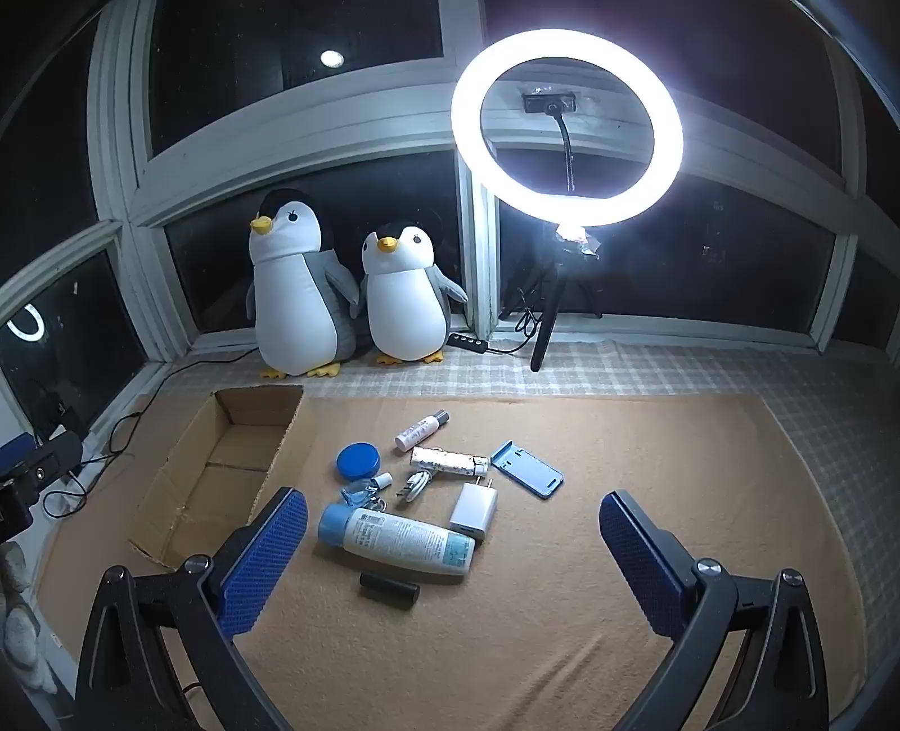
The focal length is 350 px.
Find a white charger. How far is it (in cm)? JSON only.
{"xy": [473, 514], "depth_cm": 30.3}
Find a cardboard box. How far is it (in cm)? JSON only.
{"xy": [207, 491], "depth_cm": 34.8}
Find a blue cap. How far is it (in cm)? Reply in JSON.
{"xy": [332, 524], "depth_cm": 29.2}
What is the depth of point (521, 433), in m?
0.407
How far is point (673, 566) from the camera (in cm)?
6.3
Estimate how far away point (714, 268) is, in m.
0.495
